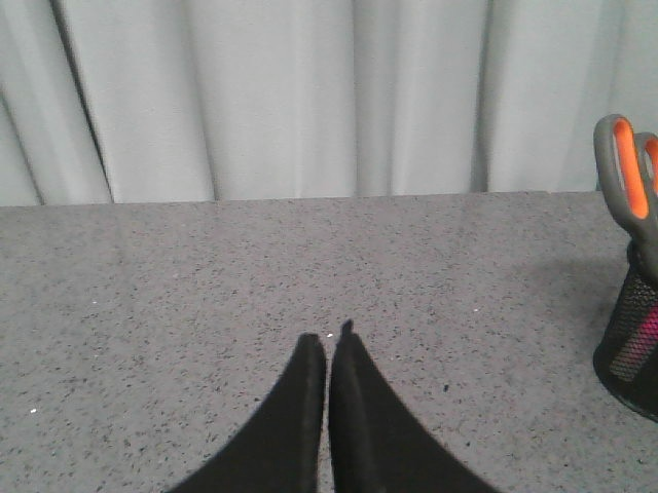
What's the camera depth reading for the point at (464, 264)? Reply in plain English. I'd estimate 46.4 centimeters.
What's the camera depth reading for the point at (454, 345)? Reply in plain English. I'd estimate 37.6 centimeters.
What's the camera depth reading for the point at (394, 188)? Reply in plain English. I'd estimate 57.7 centimeters.
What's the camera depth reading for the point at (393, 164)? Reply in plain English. I'd estimate 56.6 centimeters.
